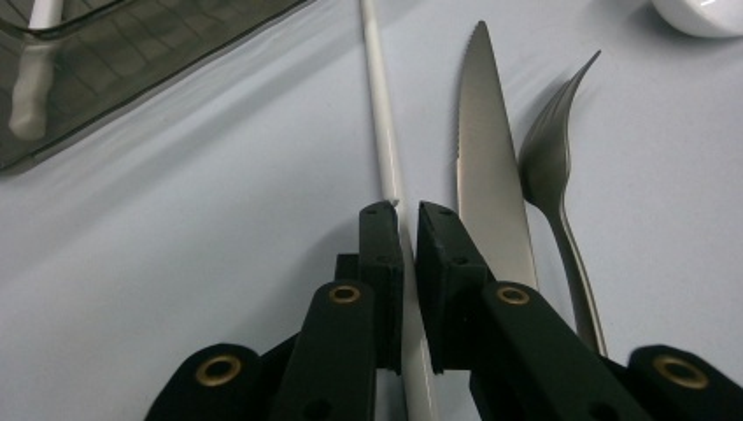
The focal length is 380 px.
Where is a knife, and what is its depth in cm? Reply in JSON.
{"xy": [488, 185], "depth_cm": 12.4}
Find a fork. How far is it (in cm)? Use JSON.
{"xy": [545, 151], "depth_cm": 11.8}
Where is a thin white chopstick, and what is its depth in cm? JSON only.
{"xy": [416, 356], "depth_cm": 8.5}
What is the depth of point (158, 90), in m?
0.134
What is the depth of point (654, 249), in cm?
11.9
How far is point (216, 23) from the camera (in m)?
0.132
